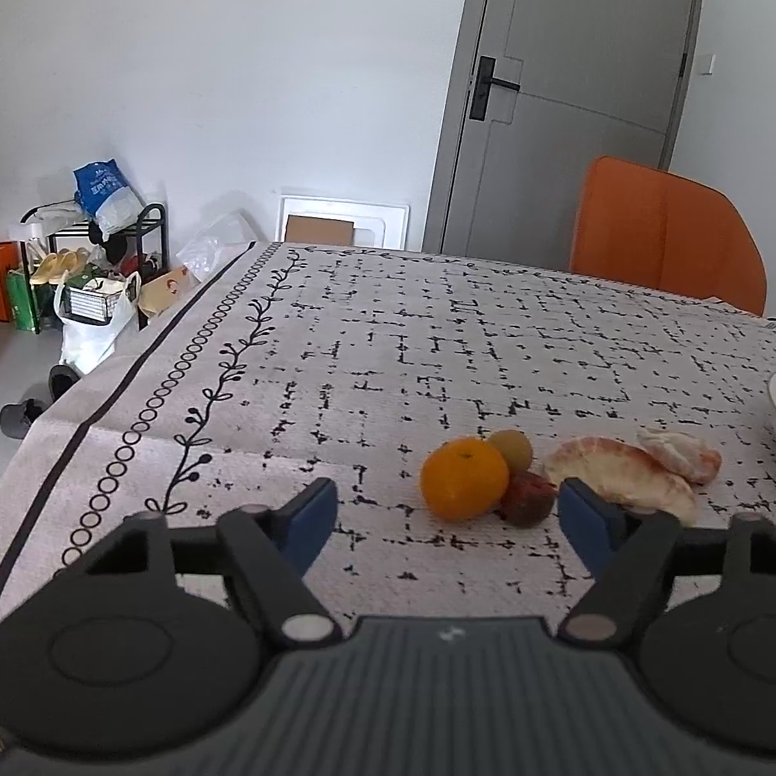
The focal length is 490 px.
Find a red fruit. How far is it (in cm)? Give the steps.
Pixel: (529, 499)
Edges: (516, 526), (539, 476)
Span in the image = sqrt((539 - 516)^2 + (526 - 476)^2) = 55 px
True span ≈ 2.5 cm
Depth = focal length * true span / span in the image = 490 * 2.5 / 55 = 22.3 cm
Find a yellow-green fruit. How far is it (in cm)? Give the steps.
Pixel: (518, 454)
Edges: (500, 431), (529, 467)
Span in the image = sqrt((529 - 500)^2 + (467 - 431)^2) = 46 px
True span ≈ 2.3 cm
Depth = focal length * true span / span in the image = 490 * 2.3 / 46 = 24.5 cm
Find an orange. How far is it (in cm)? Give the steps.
Pixel: (464, 478)
Edges: (424, 498), (503, 459)
Span in the image = sqrt((503 - 424)^2 + (498 - 459)^2) = 88 px
True span ≈ 3.7 cm
Depth = focal length * true span / span in the image = 490 * 3.7 / 88 = 20.6 cm
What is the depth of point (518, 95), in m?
1.475
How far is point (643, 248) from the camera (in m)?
0.810
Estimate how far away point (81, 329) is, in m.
1.236
